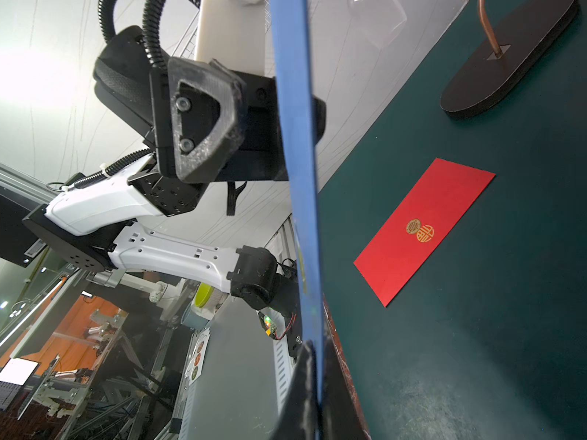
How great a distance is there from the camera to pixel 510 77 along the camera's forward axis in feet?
0.94

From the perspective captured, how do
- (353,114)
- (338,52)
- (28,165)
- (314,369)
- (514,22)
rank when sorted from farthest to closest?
(28,165) > (353,114) > (338,52) > (514,22) > (314,369)

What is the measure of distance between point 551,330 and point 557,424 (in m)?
0.06

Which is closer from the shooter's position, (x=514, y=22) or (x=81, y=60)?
(x=514, y=22)

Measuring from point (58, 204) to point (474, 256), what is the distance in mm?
455

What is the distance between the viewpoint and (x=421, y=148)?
34.1 cm

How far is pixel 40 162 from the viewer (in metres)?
0.64

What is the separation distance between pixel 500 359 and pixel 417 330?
6.7 centimetres

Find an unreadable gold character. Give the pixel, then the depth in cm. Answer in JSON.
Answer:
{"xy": [425, 233], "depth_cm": 28.0}

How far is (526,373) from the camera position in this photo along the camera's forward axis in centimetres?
17.6

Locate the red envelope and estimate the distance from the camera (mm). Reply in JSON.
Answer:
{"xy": [449, 198], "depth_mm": 279}

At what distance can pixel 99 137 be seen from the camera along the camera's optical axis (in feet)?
2.03

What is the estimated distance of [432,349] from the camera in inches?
8.82

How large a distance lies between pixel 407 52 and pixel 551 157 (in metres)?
0.40

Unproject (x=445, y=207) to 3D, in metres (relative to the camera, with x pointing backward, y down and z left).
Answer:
(-0.278, -0.014, -0.179)

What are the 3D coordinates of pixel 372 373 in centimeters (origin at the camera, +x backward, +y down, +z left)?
(-24.9, 14.7, -8.2)

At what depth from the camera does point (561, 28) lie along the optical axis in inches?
10.94

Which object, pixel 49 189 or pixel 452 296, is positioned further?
pixel 49 189

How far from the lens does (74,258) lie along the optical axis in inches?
12.80
